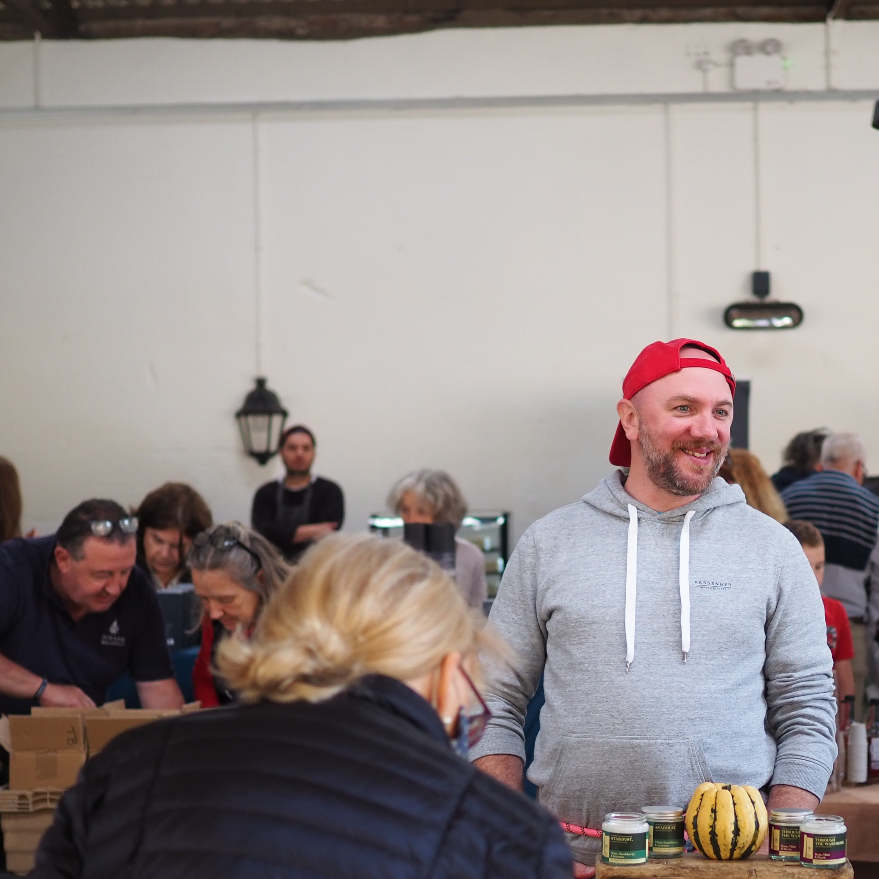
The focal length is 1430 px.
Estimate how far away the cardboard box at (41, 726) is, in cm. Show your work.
Endpoints: (9, 729), (84, 728)
Actual size ~ 16.5 cm
Size in pixels = sqrt((84 - 9)**2 + (729 - 728)**2) = 75 px
Distance = focal length * actual size / size in pixels = 1430 * 16.5 / 75 = 314.6 cm
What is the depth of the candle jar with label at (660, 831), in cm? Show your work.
Endpoints: (663, 805), (663, 858)
Actual size ~ 8.0 cm
Size in pixels = 858 - 805 = 53 px
Distance = focal length * actual size / size in pixels = 1430 * 8.0 / 53 = 215.8 cm
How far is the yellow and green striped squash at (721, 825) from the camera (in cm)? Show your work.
Endpoints: (684, 820), (768, 820)
Actual size ~ 12.5 cm
Size in pixels = 768 - 684 = 84 px
Distance = focal length * actual size / size in pixels = 1430 * 12.5 / 84 = 212.8 cm
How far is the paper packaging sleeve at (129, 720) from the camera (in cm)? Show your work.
Endpoints: (89, 754), (179, 710)
Actual size ~ 21.7 cm
Size in pixels = sqrt((179 - 89)**2 + (754 - 710)**2) = 100 px
Distance = focal length * actual size / size in pixels = 1430 * 21.7 / 100 = 310.3 cm
